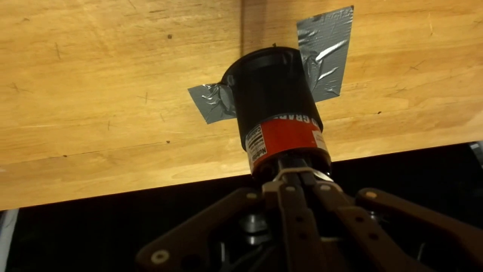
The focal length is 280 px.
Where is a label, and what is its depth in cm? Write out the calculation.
Pixel: (289, 132)
Endpoints: (246, 150), (319, 128)
Size in the image = sqrt((319 - 246)^2 + (150 - 128)^2) = 76 px
Physical size ≈ 6.3 cm
Distance = focal length * physical size / size in the image = 280 * 6.3 / 76 = 23.2 cm
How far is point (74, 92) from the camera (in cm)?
26.9
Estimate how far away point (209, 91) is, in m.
0.296
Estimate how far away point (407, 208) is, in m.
0.111
